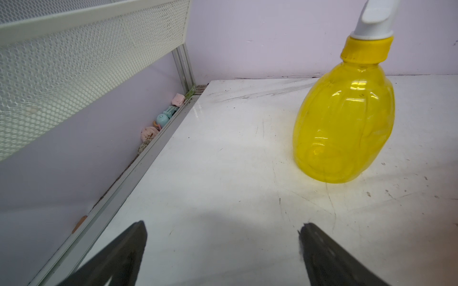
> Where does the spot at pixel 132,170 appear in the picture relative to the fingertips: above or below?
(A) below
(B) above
(B)
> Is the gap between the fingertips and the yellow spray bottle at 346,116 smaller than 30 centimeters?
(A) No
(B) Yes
(B)
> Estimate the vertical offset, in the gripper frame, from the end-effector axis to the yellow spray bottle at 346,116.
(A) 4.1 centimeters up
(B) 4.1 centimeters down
(A)
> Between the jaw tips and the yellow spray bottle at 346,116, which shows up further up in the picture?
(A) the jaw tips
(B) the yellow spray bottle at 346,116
(B)
